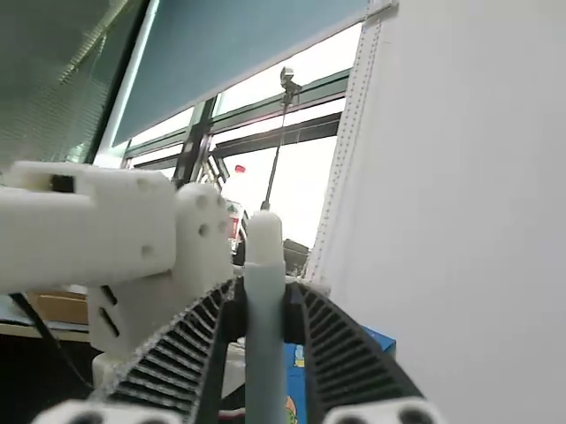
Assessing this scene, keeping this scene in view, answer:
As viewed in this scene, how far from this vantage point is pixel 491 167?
0.502 metres

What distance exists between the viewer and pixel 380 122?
66.3 centimetres

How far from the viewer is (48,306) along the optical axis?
107.9 cm

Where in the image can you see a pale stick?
(263, 256)

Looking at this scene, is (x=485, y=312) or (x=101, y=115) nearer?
(x=485, y=312)

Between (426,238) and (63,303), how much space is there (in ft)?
3.328

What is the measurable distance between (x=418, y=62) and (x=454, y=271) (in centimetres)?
35.5

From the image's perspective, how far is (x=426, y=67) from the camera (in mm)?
636

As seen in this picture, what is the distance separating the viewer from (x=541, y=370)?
1.295 ft

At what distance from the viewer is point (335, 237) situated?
0.632 metres

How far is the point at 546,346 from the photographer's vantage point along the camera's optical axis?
39.8 cm

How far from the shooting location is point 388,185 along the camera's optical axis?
0.601 m

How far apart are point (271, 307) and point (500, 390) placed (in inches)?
15.51

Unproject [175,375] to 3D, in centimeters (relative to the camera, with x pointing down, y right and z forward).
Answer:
(3.6, -2.5, 8.8)

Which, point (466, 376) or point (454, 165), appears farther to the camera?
point (454, 165)

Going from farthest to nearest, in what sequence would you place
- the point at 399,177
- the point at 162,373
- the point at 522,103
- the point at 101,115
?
the point at 101,115, the point at 399,177, the point at 522,103, the point at 162,373

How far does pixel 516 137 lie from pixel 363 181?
22.0 cm

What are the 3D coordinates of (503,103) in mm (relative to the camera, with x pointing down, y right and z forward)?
(-142, 276, 521)
